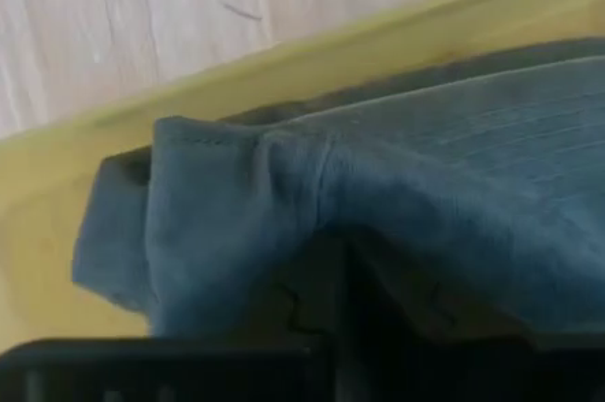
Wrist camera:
Q1. Does the robot need to move its hand up or down, as its camera sees things, to point at the hat fabric at 429,183?
A1. up

Q2. what's the side-to-side gap from the fingers to the hat fabric at 429,183
In cm, please. Count left as positive.
A2. -2.0

